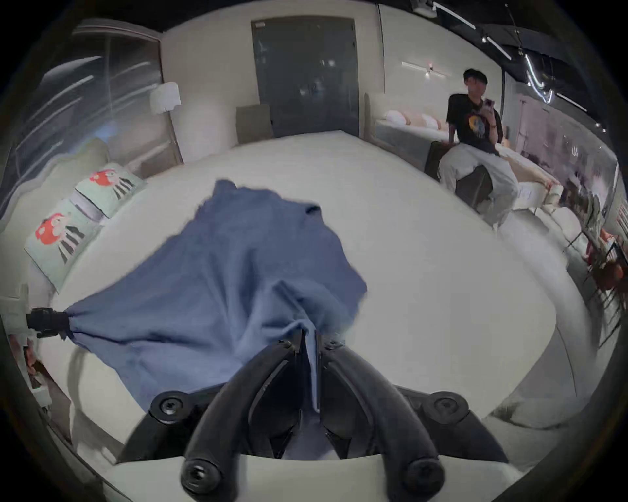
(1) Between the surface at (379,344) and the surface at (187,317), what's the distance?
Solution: The distance is about 22.9 centimetres.
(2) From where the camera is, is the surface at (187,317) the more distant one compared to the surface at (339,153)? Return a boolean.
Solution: false
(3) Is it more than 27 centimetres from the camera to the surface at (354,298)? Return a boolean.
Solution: false
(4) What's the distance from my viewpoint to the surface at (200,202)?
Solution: Approximately 45.4 centimetres.
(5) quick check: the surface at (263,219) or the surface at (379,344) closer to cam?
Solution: The surface at (379,344), by the look of it.
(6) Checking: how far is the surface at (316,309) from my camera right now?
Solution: 17.1 centimetres or so.
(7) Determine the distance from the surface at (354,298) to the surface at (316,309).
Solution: They're about 5.4 centimetres apart.
